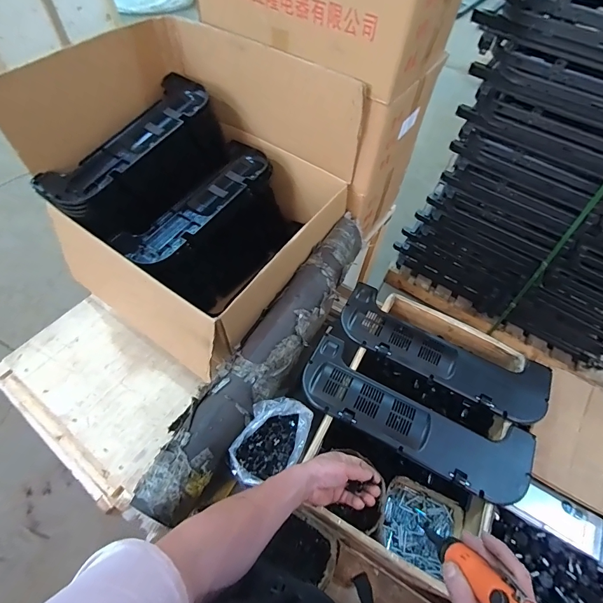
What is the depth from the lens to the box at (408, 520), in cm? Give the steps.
Edge pixels: (389, 484), (462, 521)
Physical size parallel to the image plane ≈ 17.1 cm
Size in the image = sqrt((462 - 389)^2 + (521 - 484)^2) = 82 px
Focal length ≈ 360 px
Depth = focal length * physical size / size in the image = 360 * 17.1 / 82 = 75.1 cm
